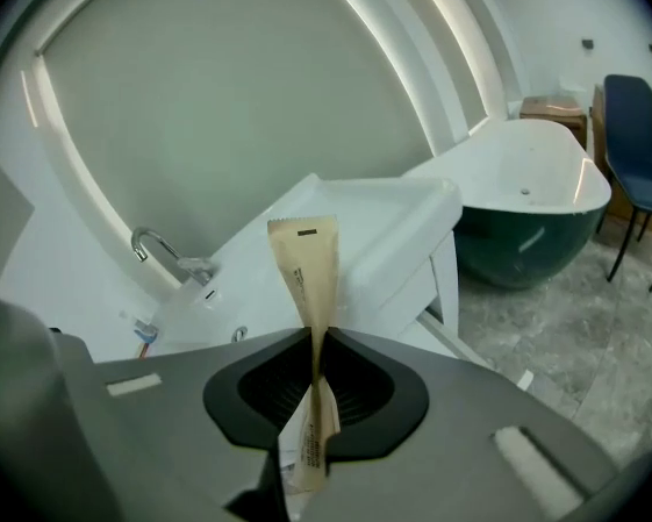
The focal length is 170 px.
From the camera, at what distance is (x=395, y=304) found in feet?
0.67

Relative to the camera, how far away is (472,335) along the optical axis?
65.1 centimetres

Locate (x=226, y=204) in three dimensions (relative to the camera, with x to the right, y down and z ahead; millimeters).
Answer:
(-407, -227, 632)

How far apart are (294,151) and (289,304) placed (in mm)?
601

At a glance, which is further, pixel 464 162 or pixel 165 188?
pixel 464 162

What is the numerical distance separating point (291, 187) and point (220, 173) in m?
0.30

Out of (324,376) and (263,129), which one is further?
(263,129)

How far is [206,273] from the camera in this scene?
20.02 inches

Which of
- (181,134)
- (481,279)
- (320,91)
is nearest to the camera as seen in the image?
(181,134)

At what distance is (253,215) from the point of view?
27.26 inches

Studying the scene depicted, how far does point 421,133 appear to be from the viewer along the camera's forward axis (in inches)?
32.04

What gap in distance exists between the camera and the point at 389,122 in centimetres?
72.8

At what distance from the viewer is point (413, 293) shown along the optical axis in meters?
0.21

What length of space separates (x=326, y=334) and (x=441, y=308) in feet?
0.84

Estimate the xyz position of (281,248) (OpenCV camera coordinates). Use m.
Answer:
(-0.030, -0.009, 0.117)

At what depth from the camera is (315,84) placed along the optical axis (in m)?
0.54

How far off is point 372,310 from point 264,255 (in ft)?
1.36

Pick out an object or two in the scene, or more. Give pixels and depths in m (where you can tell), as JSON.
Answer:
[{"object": "tub", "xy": [532, 191]}, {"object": "marble floor", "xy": [567, 330]}, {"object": "tan sachet", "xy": [307, 269], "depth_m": 0.114}, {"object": "faucet", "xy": [194, 264], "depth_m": 0.438}, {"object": "arched mirror", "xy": [230, 105]}, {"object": "blue chair", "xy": [639, 127]}]
